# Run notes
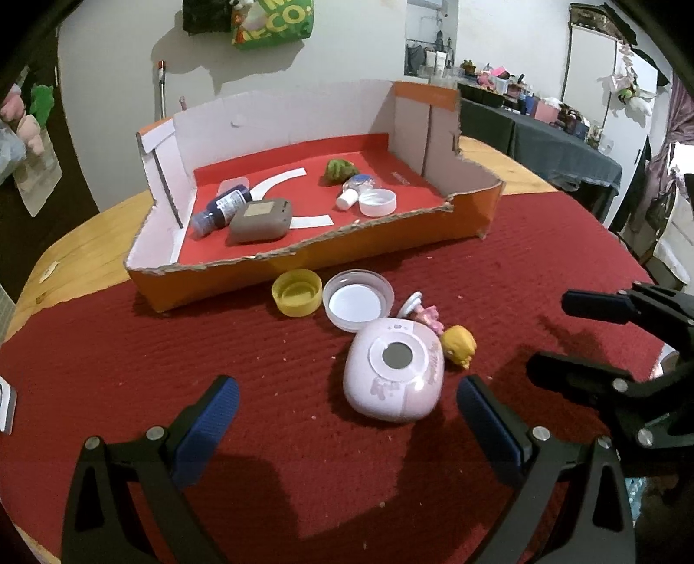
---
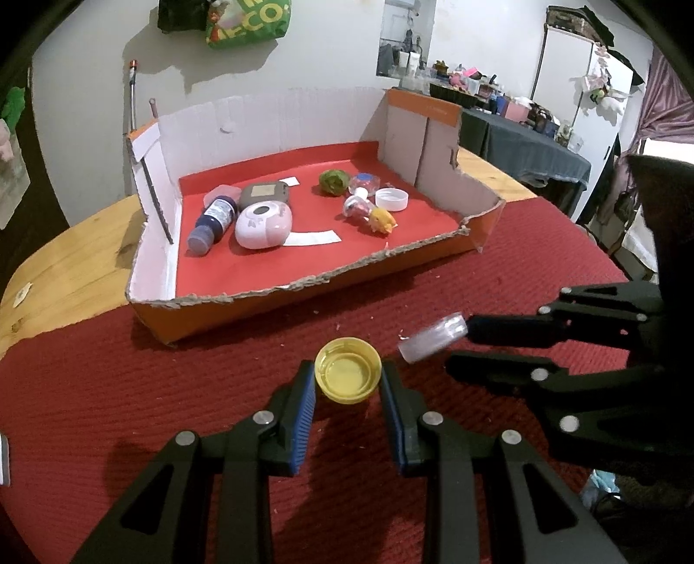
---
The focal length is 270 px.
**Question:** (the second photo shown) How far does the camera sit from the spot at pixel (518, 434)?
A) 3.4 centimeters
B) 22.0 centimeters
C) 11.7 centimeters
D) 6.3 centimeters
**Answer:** D) 6.3 centimeters

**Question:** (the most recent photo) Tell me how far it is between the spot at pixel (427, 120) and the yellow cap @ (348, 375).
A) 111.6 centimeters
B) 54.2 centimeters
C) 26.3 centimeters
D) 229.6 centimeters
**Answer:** C) 26.3 centimeters

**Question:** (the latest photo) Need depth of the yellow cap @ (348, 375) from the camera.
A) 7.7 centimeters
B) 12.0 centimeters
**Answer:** B) 12.0 centimeters

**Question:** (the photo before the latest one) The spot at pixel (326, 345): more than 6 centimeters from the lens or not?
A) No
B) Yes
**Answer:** B) Yes

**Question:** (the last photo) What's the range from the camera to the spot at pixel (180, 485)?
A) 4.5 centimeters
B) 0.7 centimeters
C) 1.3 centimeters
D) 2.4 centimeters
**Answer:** A) 4.5 centimeters

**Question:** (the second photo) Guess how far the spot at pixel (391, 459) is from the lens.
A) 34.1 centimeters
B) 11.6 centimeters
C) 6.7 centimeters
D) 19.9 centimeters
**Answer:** B) 11.6 centimeters

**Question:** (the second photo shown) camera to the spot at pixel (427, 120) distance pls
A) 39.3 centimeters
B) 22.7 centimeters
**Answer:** B) 22.7 centimeters

